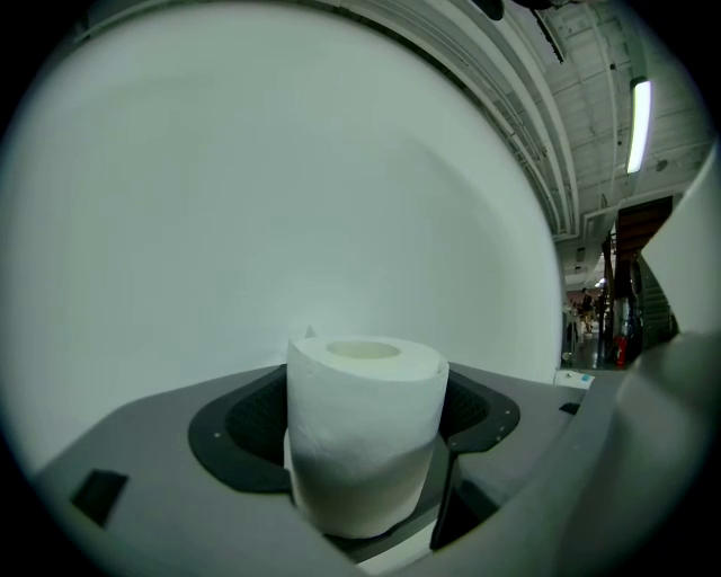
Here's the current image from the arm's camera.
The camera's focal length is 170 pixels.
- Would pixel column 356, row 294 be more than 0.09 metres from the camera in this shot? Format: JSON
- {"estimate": true}
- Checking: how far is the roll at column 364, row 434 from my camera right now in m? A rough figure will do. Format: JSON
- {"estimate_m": 0.07}
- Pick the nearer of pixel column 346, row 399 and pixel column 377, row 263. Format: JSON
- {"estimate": "pixel column 346, row 399"}
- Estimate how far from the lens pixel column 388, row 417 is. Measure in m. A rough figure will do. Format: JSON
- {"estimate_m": 0.07}
